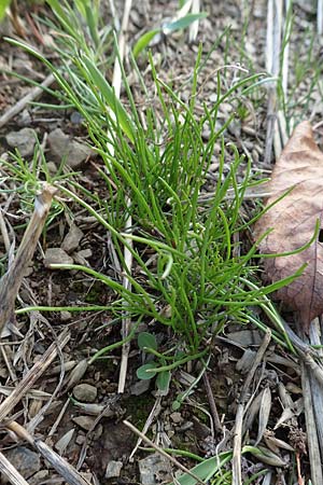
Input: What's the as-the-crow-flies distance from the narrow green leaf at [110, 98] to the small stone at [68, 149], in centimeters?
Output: 7.3 cm
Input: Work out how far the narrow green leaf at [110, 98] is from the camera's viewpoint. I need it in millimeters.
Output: 476 mm
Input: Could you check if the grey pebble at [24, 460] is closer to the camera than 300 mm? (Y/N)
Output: N
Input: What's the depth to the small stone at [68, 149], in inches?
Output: 21.3 in
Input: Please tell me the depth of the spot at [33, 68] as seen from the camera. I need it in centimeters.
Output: 59.5 cm
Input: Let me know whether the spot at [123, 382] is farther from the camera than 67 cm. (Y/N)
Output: N
